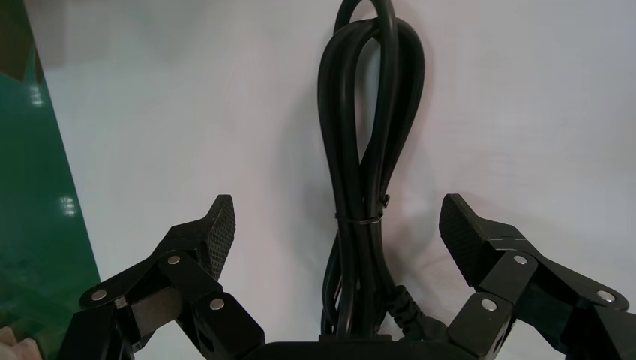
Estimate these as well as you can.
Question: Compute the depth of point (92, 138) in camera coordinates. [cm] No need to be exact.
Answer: Somewhere near 27 centimeters.

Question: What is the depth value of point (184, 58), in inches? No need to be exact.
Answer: Estimated at 8 inches.

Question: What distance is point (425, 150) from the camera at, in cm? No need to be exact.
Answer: Estimated at 17 centimeters.

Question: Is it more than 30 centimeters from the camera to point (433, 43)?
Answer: No

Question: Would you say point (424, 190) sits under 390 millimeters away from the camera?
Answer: Yes

